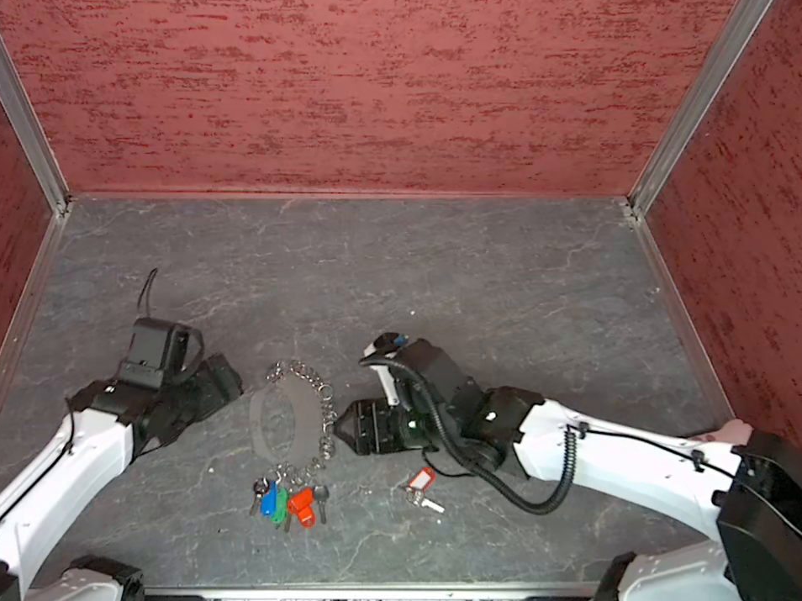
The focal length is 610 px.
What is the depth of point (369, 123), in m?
1.129
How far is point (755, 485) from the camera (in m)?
0.482
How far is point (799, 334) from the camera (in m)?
0.864
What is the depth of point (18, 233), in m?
1.116
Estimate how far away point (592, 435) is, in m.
0.545
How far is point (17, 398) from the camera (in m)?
0.968
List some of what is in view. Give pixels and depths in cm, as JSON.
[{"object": "red key tag on holder", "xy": [301, 503], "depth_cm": 85.4}]
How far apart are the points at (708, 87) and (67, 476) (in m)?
1.136
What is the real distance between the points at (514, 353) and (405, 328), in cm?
18.4
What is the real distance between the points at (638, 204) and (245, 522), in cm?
99.1
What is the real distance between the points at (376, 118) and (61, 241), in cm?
64.4
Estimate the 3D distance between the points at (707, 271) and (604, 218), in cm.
20.6
